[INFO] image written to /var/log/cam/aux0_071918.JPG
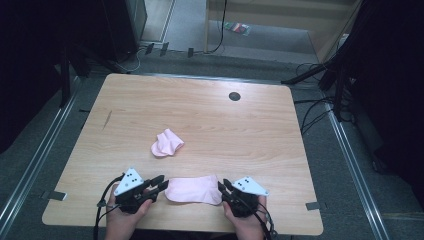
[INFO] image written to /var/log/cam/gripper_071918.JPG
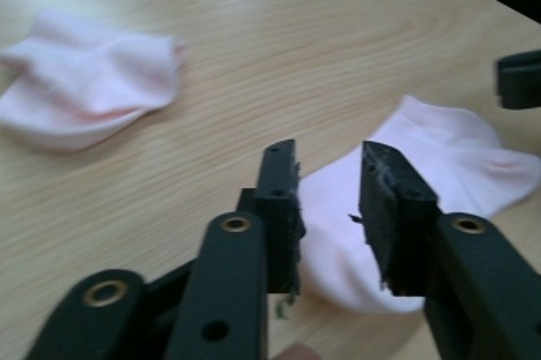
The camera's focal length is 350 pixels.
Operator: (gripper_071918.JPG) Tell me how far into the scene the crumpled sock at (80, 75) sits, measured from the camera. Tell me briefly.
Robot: Relative to the camera, the crumpled sock at (80, 75) sits at a depth of 0.179 metres.
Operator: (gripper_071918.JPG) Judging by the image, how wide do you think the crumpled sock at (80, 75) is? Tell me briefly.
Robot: Measured across, the crumpled sock at (80, 75) comes to 0.081 metres.
